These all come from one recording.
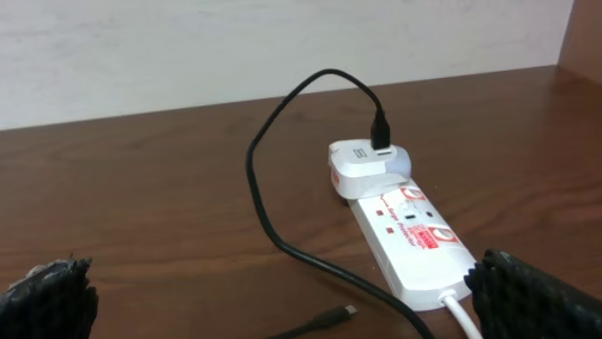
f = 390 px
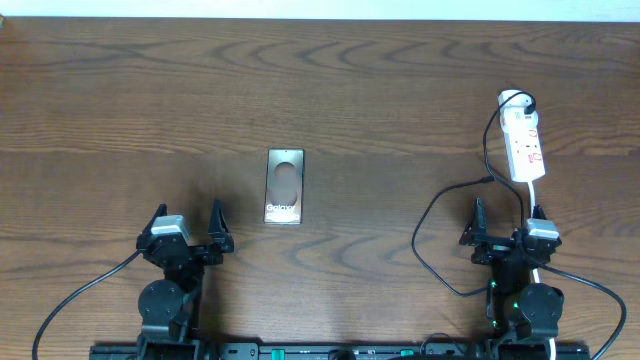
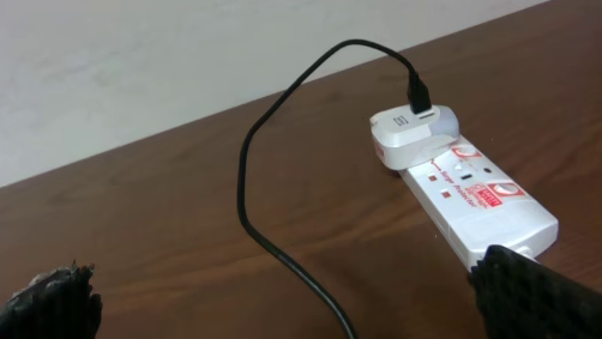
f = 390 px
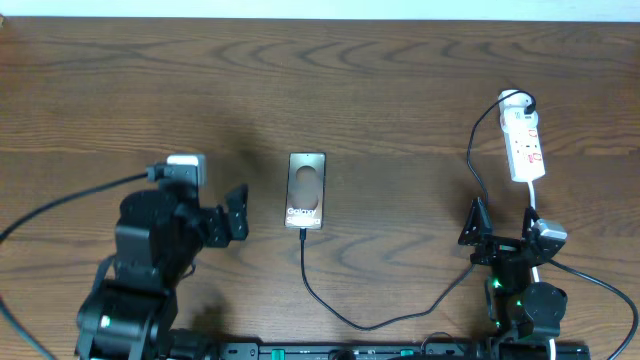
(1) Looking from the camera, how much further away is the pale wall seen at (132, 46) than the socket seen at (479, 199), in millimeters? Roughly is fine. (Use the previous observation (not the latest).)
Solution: 246 mm behind.
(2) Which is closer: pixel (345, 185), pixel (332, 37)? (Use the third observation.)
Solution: Looks like pixel (345, 185).
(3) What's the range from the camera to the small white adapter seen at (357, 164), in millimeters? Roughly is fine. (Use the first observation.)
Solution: 349 mm or so.
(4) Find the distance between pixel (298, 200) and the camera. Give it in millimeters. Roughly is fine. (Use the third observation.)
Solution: 388 mm or so.
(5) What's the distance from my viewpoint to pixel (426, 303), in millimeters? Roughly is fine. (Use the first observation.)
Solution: Depth: 282 mm.
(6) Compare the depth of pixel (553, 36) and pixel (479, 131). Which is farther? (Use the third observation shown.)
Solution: Probably pixel (553, 36).
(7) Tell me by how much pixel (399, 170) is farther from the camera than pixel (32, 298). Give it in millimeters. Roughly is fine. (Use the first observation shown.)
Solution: I'd say 280 mm.
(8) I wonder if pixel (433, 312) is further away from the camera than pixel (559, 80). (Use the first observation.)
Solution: No.
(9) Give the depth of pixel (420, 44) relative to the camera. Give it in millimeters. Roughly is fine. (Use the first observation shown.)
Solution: I'd say 628 mm.
